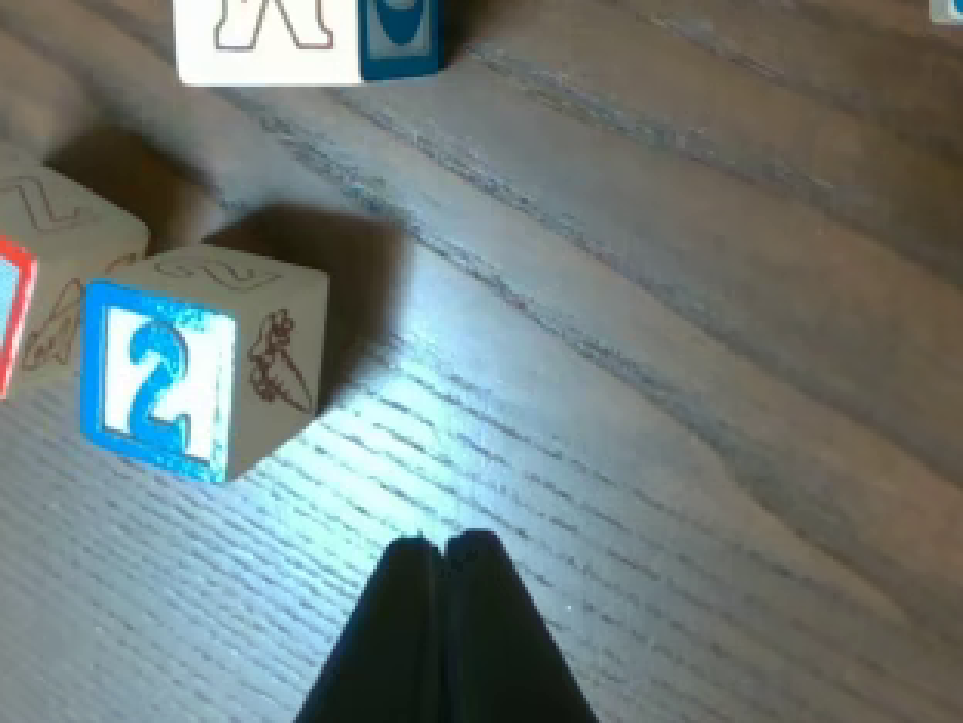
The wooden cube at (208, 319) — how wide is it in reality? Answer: For the wooden cube at (208, 319), the width is 3.9cm.
